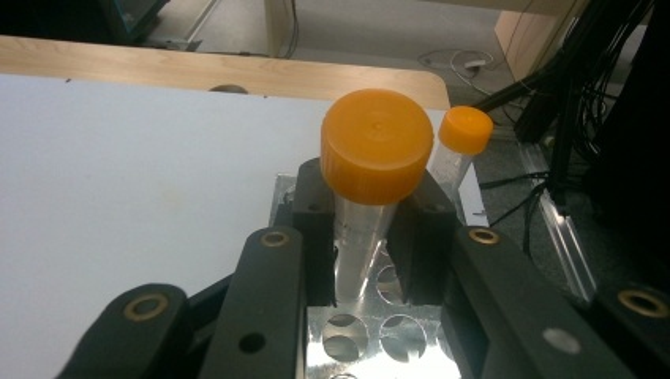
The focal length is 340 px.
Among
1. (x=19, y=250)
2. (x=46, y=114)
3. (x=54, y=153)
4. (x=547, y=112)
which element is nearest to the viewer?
(x=19, y=250)

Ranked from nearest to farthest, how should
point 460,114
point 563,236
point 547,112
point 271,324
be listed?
point 271,324
point 460,114
point 563,236
point 547,112

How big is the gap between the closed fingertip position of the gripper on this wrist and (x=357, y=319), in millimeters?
52

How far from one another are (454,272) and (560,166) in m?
1.334

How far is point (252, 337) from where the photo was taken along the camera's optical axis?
5.0cm

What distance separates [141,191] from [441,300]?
0.258 m

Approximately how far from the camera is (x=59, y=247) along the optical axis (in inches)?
9.27

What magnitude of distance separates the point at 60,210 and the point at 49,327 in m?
0.090

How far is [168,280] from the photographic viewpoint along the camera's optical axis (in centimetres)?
22.5

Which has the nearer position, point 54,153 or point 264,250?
point 264,250

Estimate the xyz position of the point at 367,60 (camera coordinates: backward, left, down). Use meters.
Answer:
(-1.680, -0.160, -0.630)

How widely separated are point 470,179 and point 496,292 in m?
0.258

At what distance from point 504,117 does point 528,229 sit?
1.859 feet

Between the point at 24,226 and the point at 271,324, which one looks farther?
the point at 24,226

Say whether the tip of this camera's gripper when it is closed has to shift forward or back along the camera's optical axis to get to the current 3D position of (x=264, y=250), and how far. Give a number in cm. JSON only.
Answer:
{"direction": "back", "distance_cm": 4.3}

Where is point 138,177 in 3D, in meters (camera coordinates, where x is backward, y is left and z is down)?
(-0.277, 0.159, -0.009)

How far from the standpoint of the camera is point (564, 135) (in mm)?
1169

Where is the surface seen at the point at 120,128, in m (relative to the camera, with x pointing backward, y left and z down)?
(-0.310, 0.194, -0.055)

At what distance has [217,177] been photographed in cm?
28.1

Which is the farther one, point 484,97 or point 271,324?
point 484,97

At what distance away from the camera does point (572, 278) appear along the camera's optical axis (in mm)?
1014

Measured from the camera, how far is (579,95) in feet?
3.781

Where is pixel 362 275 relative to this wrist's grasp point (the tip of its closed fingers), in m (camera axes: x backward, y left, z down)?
(-0.001, 0.000, 0.022)

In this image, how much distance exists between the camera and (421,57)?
1.727m

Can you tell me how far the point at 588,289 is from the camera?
991 millimetres

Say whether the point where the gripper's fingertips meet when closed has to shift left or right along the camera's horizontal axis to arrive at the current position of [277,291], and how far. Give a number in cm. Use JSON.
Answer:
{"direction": "left", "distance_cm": 1.9}

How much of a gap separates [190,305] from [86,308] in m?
0.201
